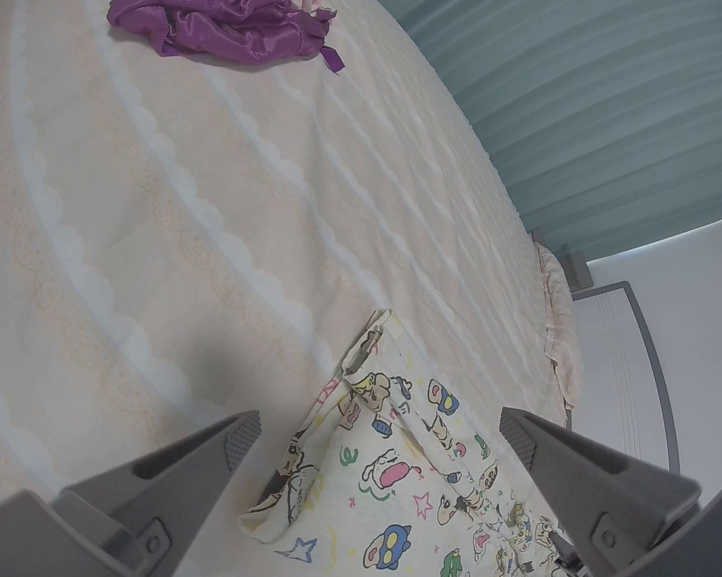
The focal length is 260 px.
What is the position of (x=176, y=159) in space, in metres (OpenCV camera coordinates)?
(-0.119, -0.082, 0.133)

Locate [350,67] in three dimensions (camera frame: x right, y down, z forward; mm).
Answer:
(-22, -343, 321)

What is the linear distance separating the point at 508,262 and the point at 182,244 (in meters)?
0.691

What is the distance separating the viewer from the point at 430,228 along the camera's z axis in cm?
33.6

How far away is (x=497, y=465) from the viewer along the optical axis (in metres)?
0.292

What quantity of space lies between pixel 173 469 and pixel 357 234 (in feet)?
0.695

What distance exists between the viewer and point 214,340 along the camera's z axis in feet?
0.420

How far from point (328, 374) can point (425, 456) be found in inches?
4.92

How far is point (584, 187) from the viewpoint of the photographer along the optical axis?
3.500ft

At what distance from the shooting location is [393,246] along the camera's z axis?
0.265 meters

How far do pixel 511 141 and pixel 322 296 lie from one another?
1475 mm

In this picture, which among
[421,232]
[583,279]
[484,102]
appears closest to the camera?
[421,232]

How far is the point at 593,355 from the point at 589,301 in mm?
370

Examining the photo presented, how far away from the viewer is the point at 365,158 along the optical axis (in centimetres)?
27.8

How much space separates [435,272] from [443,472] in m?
0.223

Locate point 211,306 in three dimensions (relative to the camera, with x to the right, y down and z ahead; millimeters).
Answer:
(-84, 10, 132)

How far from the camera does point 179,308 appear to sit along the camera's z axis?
0.120 m

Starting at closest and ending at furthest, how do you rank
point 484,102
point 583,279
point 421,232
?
point 421,232 → point 484,102 → point 583,279

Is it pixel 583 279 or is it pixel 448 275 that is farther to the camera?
pixel 583 279

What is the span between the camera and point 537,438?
0.061 meters

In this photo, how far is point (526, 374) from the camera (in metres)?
0.495

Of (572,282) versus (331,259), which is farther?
(572,282)

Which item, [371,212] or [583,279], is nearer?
[371,212]
